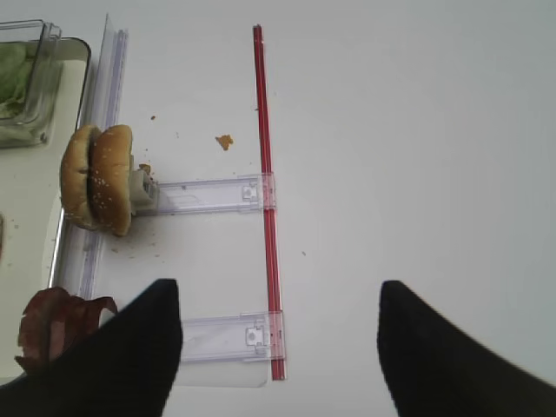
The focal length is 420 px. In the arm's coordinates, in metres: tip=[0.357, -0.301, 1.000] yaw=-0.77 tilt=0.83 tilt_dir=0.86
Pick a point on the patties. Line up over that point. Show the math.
Patties: pixel (53, 329)
Where the gripper would land: (296, 371)
Error right in the image: about -0.166 m
Error up in the image: about 0.023 m
Image right, in the arm's axes = (cos(yaw), sin(yaw)) = (cos(-0.77), sin(-0.77)) = (0.718, -0.696)
Image up, in the arm's axes = (-sin(yaw), cos(yaw)) = (0.696, 0.718)
Move = error right * image right + error up * image up = -0.166 * (0.718, -0.696) + 0.023 * (0.696, 0.718) = (-0.103, 0.132) m
Target = tip + move = (0.357, -0.301) + (-0.103, 0.132) = (0.254, -0.169) m
Distance to move = sqrt((-0.103)^2 + 0.132^2) = 0.167 m
Lined up before moving (within 0.02 m)? 0.167 >= 0.02, so no
